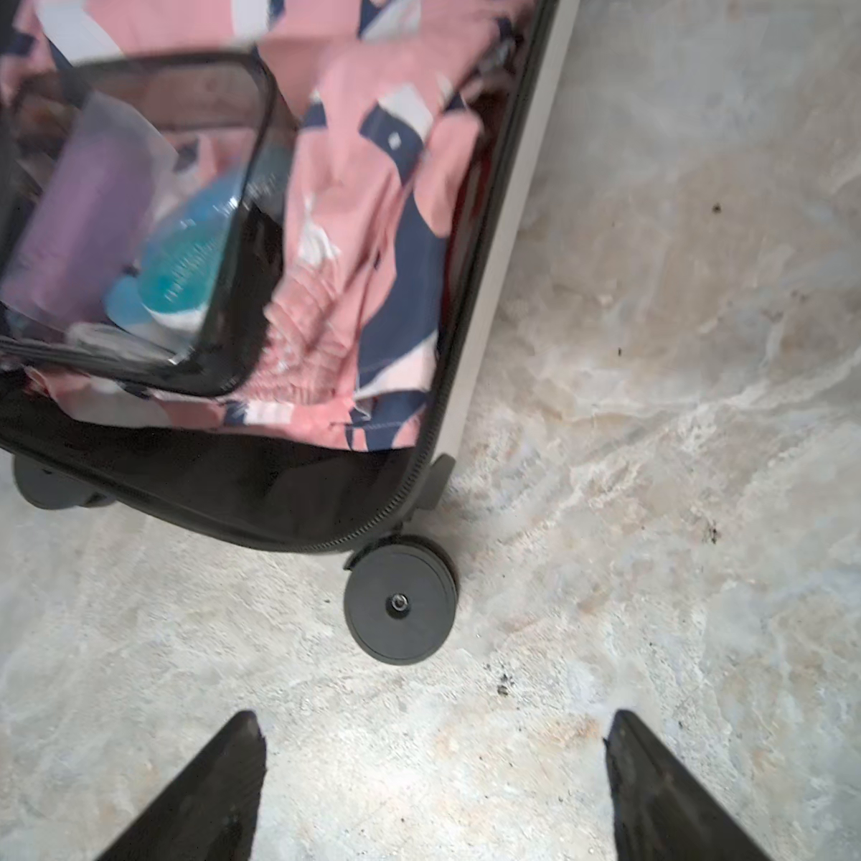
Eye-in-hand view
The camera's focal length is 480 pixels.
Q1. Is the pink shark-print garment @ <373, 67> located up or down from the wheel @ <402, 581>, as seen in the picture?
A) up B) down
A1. A)

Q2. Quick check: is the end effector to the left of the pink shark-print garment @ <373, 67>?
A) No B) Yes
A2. A)

